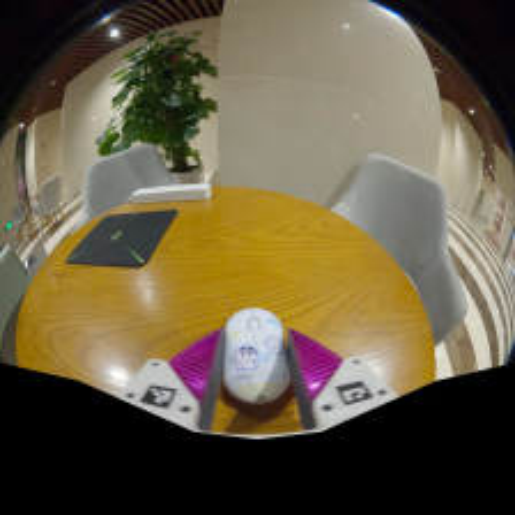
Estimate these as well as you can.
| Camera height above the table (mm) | 198 |
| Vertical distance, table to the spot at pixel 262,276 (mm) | 0 |
